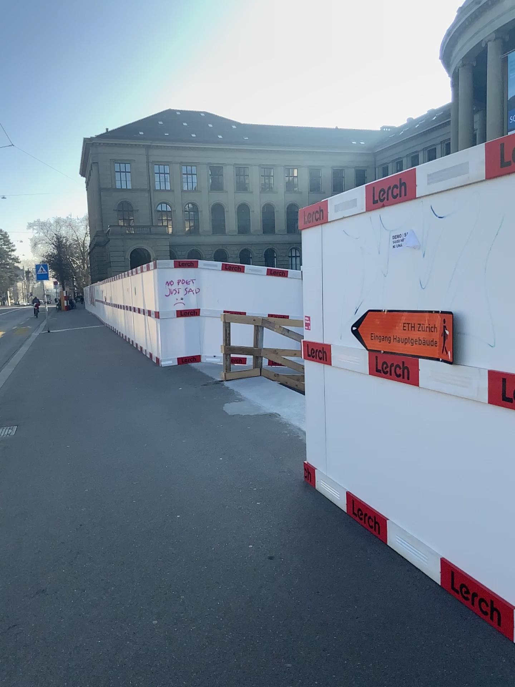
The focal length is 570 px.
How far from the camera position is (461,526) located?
2.70 meters

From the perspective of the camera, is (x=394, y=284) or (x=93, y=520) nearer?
(x=394, y=284)

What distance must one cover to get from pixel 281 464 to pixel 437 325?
2.53m

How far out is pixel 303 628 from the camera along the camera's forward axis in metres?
2.56

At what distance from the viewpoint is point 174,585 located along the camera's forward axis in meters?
3.00

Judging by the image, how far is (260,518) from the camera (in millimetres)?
3785

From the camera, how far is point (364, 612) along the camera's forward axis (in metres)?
2.65

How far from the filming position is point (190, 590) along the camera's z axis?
9.64 feet

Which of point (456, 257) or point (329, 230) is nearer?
point (456, 257)

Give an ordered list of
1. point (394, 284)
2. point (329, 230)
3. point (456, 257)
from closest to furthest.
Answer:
point (456, 257), point (394, 284), point (329, 230)

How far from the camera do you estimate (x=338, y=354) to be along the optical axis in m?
3.81

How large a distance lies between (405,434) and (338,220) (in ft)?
4.77

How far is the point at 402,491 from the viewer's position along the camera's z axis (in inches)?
125

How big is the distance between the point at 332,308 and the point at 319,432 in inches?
37.6

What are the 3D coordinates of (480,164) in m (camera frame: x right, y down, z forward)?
(0.97, -0.75, 2.47)

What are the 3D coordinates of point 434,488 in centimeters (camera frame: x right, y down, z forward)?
(90, 77, 288)

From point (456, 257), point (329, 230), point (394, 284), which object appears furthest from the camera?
point (329, 230)

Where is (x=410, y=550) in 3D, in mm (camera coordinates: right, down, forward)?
(843, 1171, 3115)

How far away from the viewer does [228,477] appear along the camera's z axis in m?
4.61

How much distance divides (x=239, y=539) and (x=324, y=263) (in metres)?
1.89

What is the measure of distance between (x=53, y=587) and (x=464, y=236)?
2.74 metres

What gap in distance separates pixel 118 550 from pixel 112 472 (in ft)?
4.85

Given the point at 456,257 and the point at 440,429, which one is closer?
the point at 456,257
